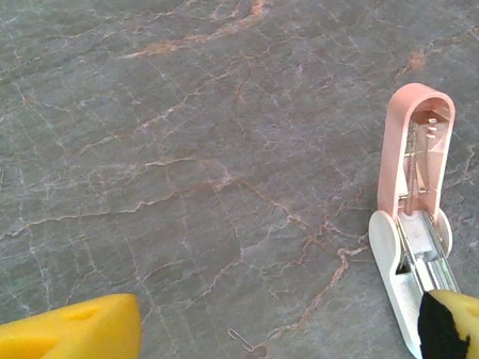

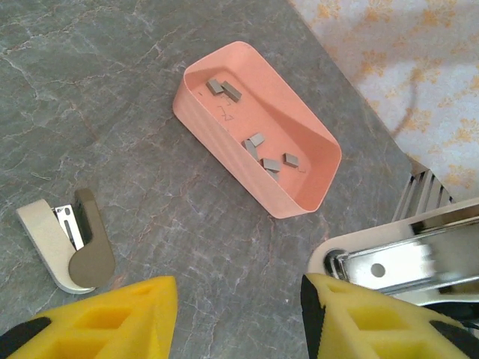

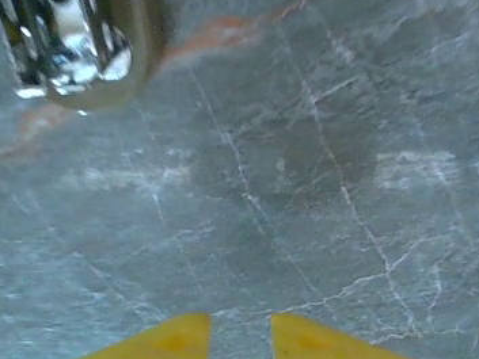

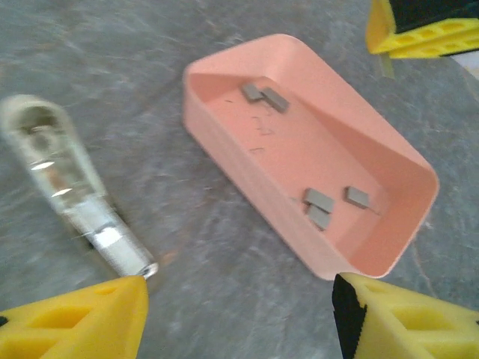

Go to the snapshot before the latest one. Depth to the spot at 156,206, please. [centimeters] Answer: 12 centimetres.
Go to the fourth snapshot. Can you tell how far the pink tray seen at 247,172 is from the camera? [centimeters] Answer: 19 centimetres.
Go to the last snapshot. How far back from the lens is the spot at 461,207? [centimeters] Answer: 29 centimetres.
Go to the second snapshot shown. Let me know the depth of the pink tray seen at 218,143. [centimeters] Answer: 28 centimetres.
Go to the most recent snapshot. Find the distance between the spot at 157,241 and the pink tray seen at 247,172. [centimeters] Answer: 7 centimetres.
